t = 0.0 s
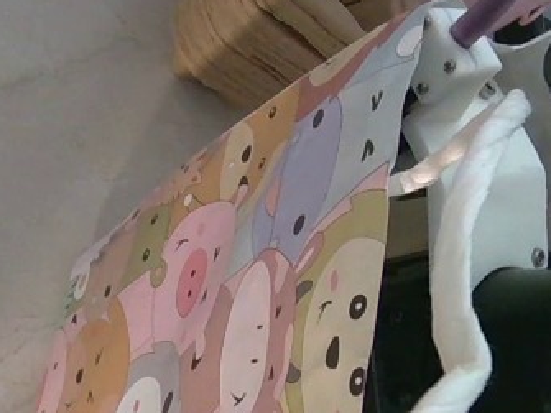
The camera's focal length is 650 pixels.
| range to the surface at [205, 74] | 16 inches. |
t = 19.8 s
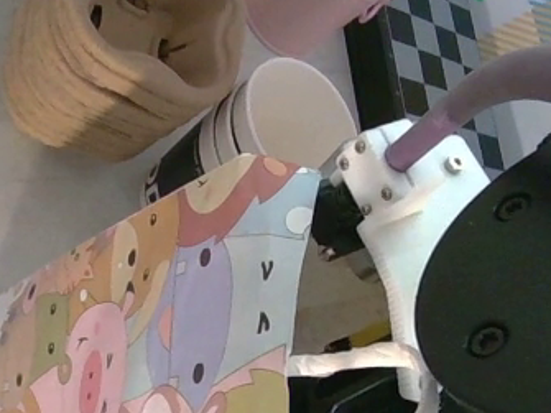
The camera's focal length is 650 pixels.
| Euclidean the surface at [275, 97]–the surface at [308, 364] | 9 inches. |
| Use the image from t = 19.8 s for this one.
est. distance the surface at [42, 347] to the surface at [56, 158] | 8 inches. |
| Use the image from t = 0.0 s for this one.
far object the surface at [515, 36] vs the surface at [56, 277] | The surface at [515, 36]. |
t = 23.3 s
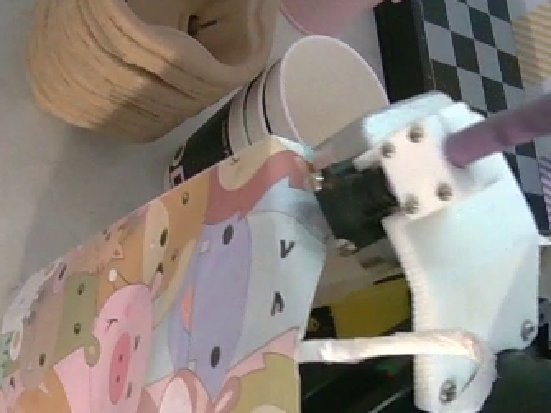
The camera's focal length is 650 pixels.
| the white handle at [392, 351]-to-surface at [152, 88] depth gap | 7 inches. |
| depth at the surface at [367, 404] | 6 inches. |
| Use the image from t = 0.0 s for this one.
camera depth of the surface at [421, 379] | 7 inches. |
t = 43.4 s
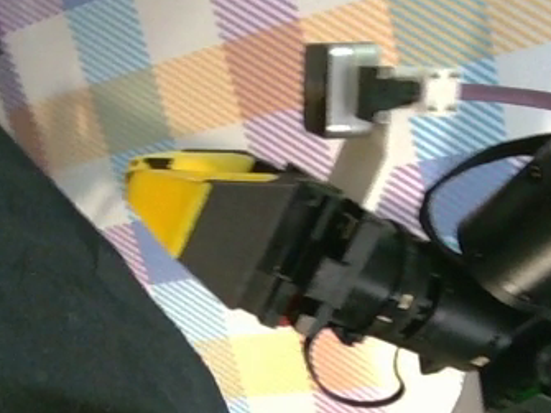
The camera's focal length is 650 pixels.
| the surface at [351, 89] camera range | 12 inches. |
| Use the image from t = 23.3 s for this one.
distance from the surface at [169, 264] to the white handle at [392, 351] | 3 inches. |
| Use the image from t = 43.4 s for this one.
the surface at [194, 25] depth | 29 inches. |
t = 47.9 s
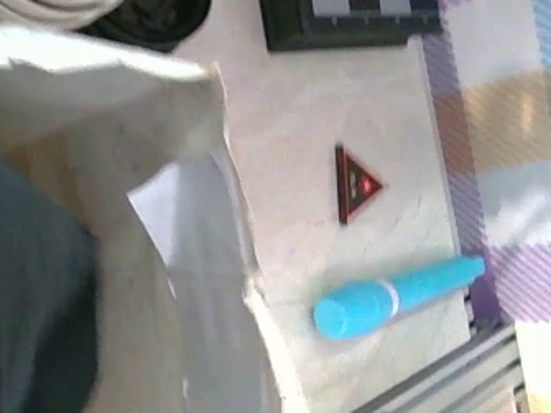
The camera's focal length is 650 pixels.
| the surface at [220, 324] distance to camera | 8 inches. |
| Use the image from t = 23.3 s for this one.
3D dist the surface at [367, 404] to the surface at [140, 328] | 3 inches. |
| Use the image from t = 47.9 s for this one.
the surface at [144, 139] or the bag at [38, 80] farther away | The surface at [144, 139]. |
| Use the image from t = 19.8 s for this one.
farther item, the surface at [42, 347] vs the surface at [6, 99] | The surface at [6, 99]. |
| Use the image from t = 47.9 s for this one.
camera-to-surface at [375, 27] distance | 23 inches. |
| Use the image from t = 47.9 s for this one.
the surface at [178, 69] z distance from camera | 7 inches. |
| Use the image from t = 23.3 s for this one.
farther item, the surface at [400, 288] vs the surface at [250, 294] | The surface at [400, 288]. |
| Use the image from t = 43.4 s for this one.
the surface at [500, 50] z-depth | 27 inches. |
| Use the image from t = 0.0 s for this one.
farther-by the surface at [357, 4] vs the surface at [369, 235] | 10 inches. |
